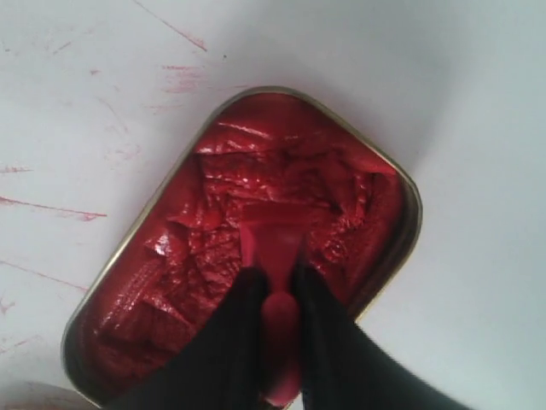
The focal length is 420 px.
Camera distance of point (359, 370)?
~69 mm

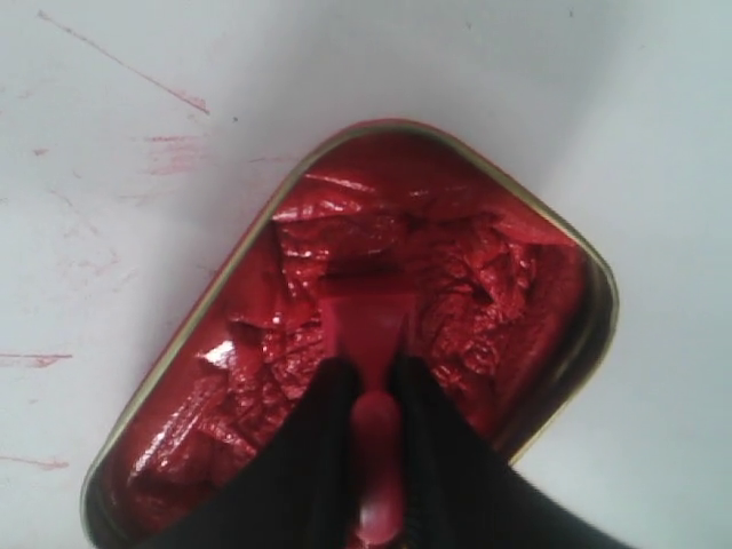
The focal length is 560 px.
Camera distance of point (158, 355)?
~164 mm

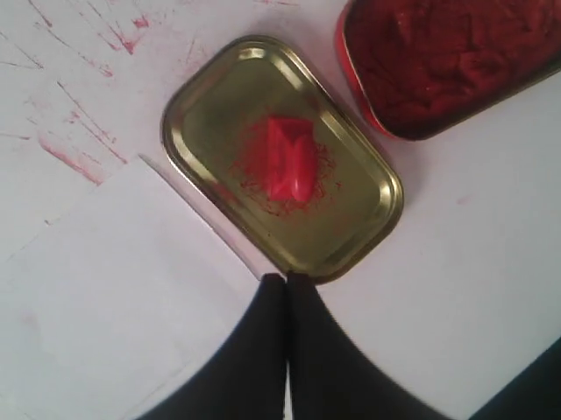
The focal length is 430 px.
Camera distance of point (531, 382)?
~289 mm

